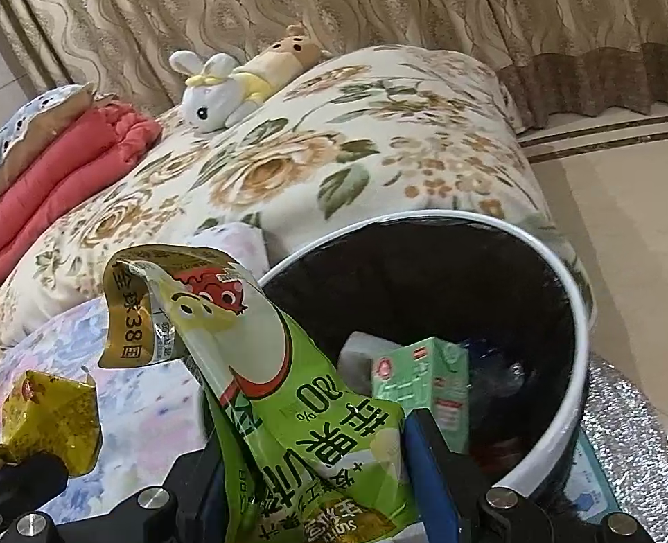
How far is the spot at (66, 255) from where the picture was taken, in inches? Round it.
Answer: I'd say 27 in.
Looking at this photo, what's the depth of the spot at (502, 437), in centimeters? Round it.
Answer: It's about 23 cm away.
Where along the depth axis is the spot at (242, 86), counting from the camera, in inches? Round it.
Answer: Maybe 32 in.
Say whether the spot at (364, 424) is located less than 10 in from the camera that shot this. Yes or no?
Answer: Yes.
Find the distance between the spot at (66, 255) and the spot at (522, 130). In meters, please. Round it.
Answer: Around 1.41 m.
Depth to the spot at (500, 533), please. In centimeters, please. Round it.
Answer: 7 cm, roughly.
